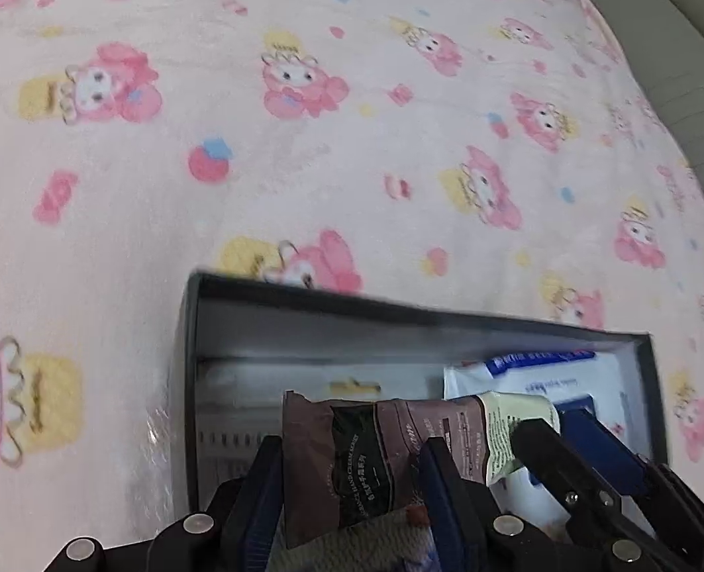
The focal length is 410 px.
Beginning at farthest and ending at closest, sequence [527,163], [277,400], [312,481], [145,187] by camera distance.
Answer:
[527,163] > [145,187] > [277,400] > [312,481]

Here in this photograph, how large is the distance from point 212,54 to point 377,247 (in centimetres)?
18.5

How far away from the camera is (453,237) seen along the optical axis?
0.963ft

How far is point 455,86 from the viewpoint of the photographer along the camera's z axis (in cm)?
37.4

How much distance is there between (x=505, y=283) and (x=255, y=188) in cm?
20.0

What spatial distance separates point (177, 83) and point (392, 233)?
0.177 m

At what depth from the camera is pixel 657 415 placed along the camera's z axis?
216mm

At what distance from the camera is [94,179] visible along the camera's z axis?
178mm

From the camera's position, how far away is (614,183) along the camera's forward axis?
1.326 ft

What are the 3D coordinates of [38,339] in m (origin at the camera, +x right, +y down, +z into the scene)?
(-0.141, 0.019, 0.142)

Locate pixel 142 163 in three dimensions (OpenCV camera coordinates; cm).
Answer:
(-11.4, -7.1, 19.6)

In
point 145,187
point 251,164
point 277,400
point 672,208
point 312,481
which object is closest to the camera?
point 312,481

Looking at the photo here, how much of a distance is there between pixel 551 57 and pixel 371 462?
0.585m

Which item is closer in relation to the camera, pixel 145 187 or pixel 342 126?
pixel 145 187

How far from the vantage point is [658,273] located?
37.1cm

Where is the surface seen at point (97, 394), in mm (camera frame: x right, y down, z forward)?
(-113, 44, 149)

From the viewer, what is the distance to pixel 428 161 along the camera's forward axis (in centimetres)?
31.3

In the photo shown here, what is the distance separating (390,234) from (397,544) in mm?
189

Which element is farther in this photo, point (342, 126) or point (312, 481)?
point (342, 126)

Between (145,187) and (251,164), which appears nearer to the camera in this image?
(145,187)

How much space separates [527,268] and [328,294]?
25.9 cm

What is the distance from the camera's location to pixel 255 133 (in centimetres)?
24.6

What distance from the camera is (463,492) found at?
0.274 ft
